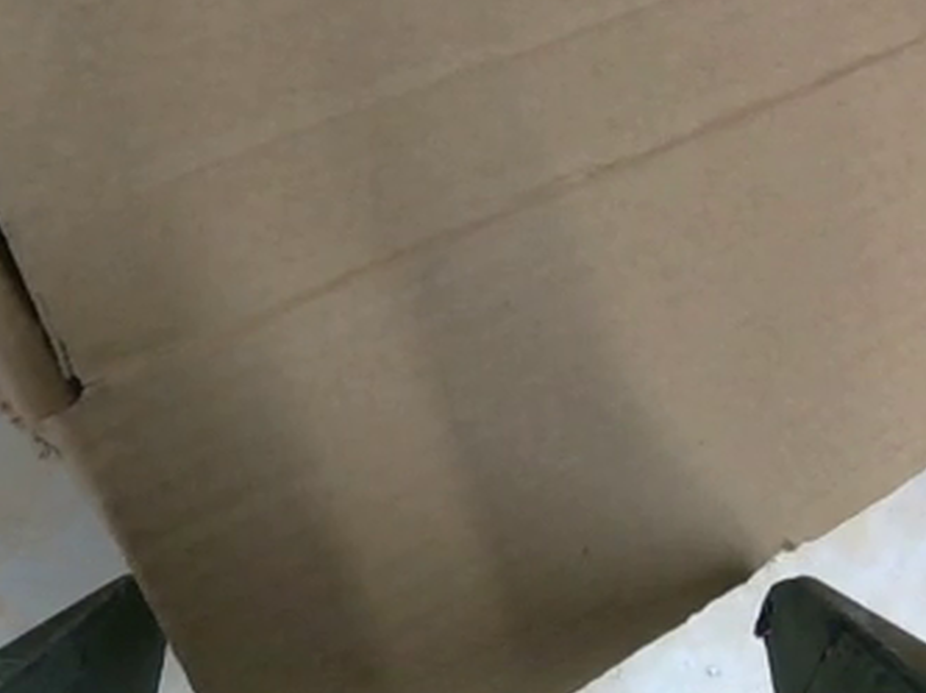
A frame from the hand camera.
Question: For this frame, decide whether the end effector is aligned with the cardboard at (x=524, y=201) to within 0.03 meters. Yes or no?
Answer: No

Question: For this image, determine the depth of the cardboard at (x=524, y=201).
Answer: 0.131 meters

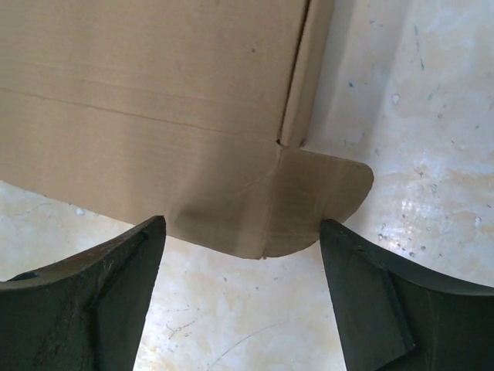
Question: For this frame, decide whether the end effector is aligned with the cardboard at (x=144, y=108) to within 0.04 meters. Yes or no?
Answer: No

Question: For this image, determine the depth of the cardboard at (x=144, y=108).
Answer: 0.150 meters

